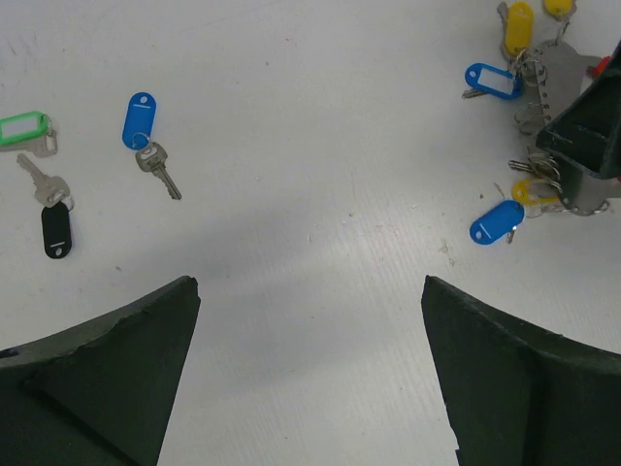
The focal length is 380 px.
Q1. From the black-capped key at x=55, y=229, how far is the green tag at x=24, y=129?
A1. 8.7 cm.

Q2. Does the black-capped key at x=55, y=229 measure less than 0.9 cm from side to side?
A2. No.

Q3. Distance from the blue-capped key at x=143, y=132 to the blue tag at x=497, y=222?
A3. 29.9 cm.

